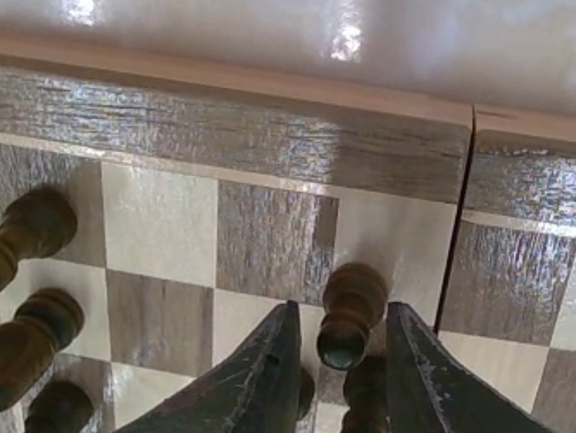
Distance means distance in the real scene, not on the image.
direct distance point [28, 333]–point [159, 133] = 61 mm
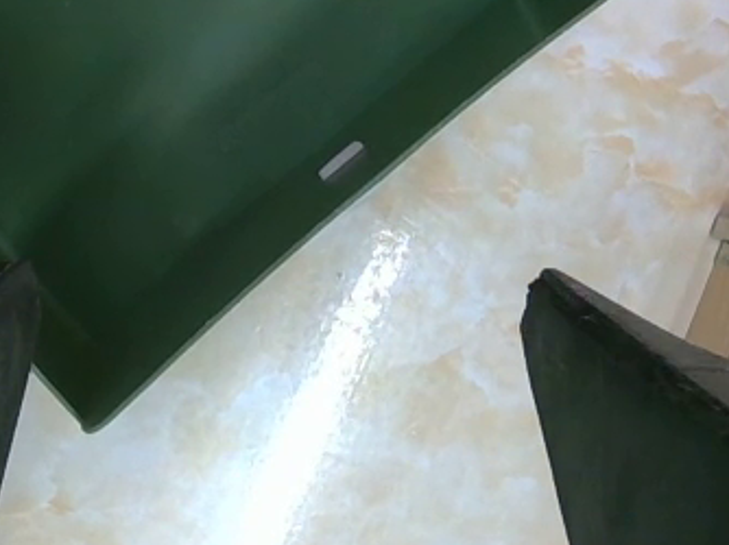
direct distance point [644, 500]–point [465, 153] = 189 mm
